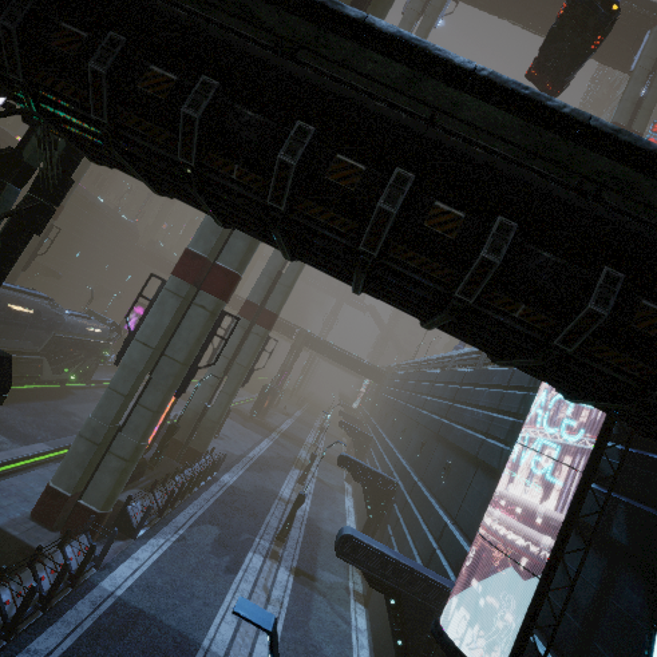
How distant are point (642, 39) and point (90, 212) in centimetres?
5502

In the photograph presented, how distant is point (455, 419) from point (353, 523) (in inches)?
591

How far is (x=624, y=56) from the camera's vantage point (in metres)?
32.4

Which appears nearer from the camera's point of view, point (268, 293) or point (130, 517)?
point (130, 517)

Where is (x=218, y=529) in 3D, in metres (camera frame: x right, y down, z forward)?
(-4.99, 9.11, 20.14)

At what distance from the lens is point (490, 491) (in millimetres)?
13566

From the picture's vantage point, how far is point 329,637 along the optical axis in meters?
16.4

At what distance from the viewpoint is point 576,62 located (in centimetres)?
1480

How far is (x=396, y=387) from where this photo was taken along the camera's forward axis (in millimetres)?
42868

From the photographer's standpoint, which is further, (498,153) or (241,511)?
(241,511)

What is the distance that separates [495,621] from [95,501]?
12.3 m

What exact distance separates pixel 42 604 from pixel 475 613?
10.9 m

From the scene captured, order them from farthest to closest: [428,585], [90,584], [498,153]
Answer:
[90,584]
[428,585]
[498,153]

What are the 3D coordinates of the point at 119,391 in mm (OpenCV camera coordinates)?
(-7084, 2105, 14877)

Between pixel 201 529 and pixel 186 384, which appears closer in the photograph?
pixel 186 384

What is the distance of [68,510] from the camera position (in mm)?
14945

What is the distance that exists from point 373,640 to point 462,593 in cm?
745

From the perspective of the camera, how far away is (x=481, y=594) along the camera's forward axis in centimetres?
1097

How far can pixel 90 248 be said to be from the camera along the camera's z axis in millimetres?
51930

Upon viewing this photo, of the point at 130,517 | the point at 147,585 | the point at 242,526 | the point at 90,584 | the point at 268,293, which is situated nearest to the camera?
the point at 90,584

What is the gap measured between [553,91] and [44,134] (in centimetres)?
1783

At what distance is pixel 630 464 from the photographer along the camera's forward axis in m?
8.05

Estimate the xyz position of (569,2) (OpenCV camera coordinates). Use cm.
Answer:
(807, -1094, 1362)
